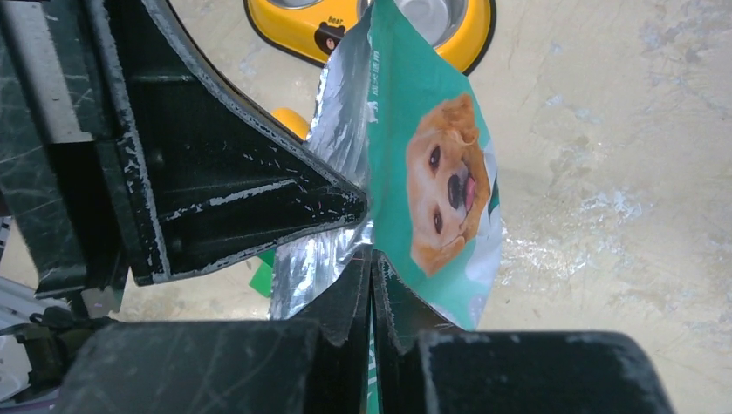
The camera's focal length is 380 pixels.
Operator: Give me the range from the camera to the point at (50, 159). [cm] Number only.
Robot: 9.0
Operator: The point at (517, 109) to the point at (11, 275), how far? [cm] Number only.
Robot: 82.8
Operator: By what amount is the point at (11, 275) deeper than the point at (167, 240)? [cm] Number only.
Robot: 50.8
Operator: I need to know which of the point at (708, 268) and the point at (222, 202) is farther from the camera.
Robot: point at (708, 268)
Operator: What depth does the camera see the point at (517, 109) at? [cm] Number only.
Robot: 48.4
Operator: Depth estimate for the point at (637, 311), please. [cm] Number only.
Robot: 43.4
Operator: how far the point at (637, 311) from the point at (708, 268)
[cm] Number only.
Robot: 9.2
